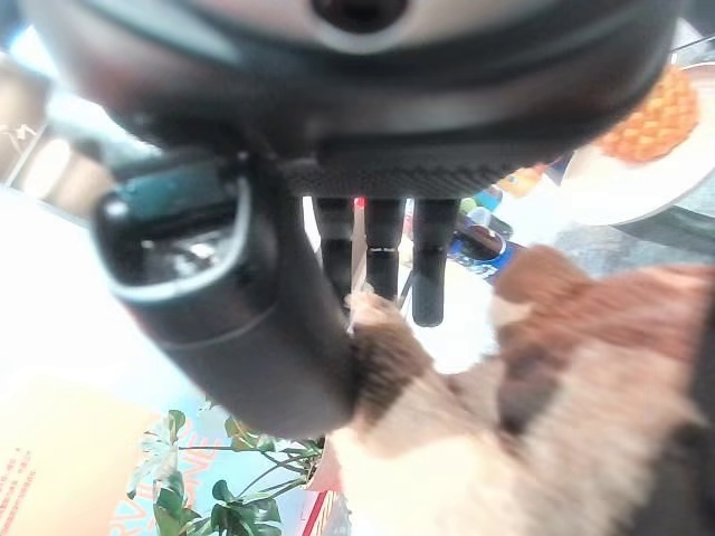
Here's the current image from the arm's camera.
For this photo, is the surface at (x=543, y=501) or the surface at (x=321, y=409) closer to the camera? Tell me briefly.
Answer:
The surface at (x=543, y=501) is closer.
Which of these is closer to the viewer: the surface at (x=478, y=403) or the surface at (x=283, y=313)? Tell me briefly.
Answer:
The surface at (x=283, y=313) is closest.
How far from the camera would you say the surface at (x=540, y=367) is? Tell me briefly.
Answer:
Maybe 81 mm.
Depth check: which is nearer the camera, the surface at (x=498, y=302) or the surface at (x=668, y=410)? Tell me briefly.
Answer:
The surface at (x=668, y=410) is nearer.
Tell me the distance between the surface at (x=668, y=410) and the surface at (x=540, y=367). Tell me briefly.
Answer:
My estimate is 24 mm.
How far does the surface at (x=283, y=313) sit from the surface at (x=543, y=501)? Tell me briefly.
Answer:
Estimated: 60 mm.
